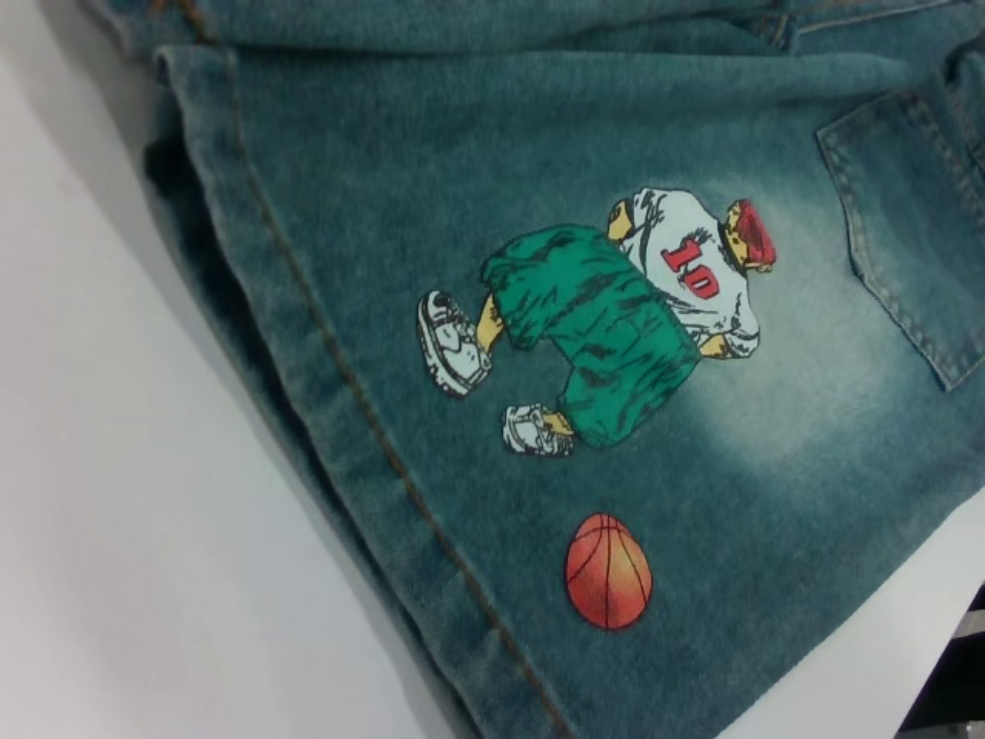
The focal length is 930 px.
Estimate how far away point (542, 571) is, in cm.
21.1
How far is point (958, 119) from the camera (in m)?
0.458
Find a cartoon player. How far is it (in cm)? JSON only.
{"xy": [644, 299], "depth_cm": 25.9}
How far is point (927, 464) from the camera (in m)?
0.339
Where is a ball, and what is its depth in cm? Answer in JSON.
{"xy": [607, 573], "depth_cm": 22.3}
